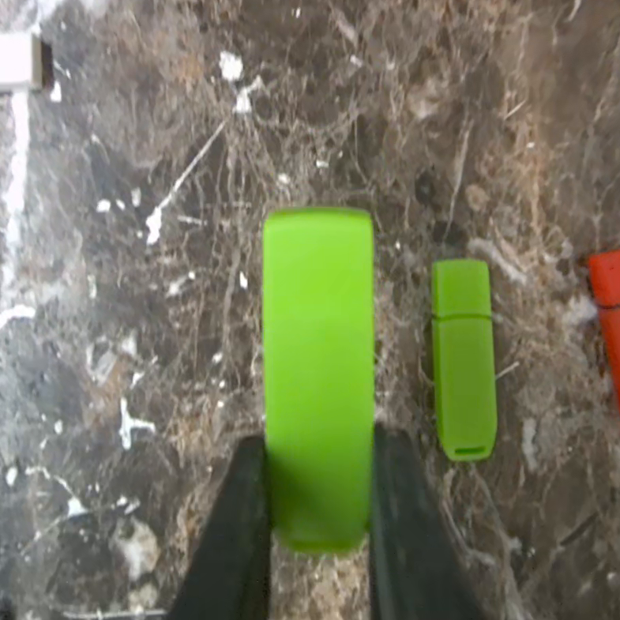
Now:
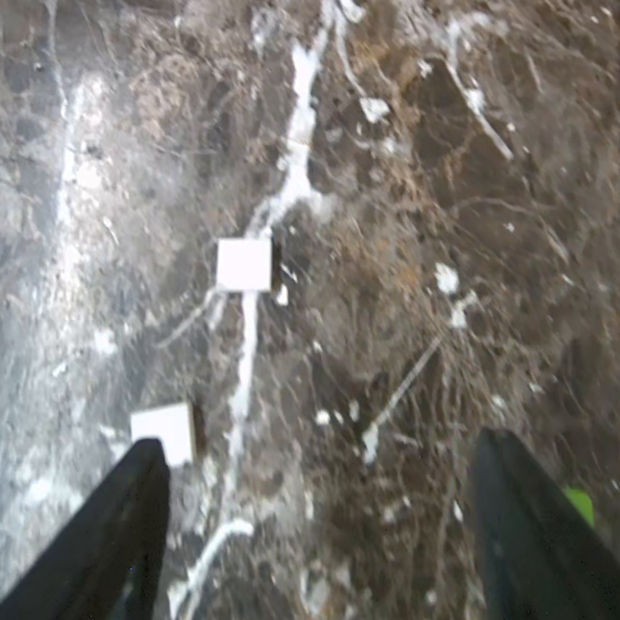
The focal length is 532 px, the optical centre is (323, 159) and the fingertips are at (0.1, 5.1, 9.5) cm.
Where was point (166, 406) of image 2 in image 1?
out of view
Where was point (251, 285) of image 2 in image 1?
[11, 79]
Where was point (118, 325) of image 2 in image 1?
out of view
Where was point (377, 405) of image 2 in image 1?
[160, 190]
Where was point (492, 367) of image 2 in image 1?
[277, 148]
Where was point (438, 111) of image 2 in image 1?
out of view
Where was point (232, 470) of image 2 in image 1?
[10, 261]
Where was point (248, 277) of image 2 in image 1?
[5, 70]
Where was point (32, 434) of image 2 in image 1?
out of view
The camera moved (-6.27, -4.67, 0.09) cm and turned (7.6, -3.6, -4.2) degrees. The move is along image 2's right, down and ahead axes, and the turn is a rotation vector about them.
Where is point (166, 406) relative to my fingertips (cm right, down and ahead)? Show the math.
Same point in image 1: out of view, so can't triangulate
Depth by eye: about 17.2 cm
Right of the camera: about -5.1 cm
Down from the camera: about 7.5 cm
Offset = (right, down, depth) - fingertips = (-5.1, 7.5, 17.2) - (0.1, 5.1, 9.5) = (-5.2, 2.4, 7.7) cm
Between the fingers? no
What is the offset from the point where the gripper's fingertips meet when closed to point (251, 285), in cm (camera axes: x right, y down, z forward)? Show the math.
Same point in image 1: (11, 79)
Lens distortion: small
With the camera's turn undone = (11, 79) rotated by (-7.6, 3.6, 4.2) degrees = (62, 131)
Parallax in x = 62 - 251 = -189 px
Pixels from centre = 62 - 323 = -261 px
Depth = (focal length * move right - pixels from centre * move ahead) / parallax = (532 * (-6.27) - (-261) * 0.09) / (-189) = (-3335.64 - (-23.49)) / (-189) = -3312.15 / (-189) = 17.5 cm
Right of the camera: about -2.4 cm
Down from the camera: about 3.9 cm
Offset = (right, down, depth) - fingertips = (-2.4, 3.9, 17.5) - (0.1, 5.1, 9.5) = (-2.5, -1.2, 8.0) cm
Between the fingers? no
